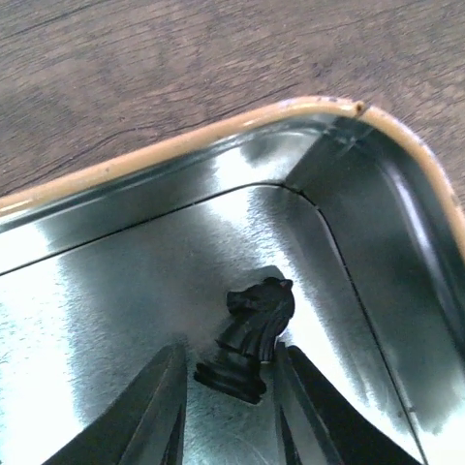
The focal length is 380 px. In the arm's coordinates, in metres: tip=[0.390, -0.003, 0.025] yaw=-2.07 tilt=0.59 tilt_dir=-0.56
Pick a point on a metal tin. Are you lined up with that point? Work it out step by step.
Metal tin: pixel (54, 286)
Spot straight below the gripper: (229, 365)
Error right in the picture ≈ -0.049 m
Error up in the picture ≈ 0.020 m
Picture right, in the arm's axes = (cos(yaw), sin(yaw)) = (cos(-2.07), sin(-2.07)) = (-0.479, -0.878)
Picture up, in the arm's axes = (-sin(yaw), cos(yaw)) = (0.878, -0.479)
Move = error right * picture right + error up * picture up = -0.049 * (-0.479, -0.878) + 0.020 * (0.878, -0.479) = (0.041, 0.033) m
New position = tip + move = (0.390, -0.003) + (0.041, 0.033) = (0.431, 0.030) m
Length of the move = sqrt(0.041^2 + 0.033^2) = 0.053 m
Lined up (within 0.02 m)? 0.053 >= 0.02, so no
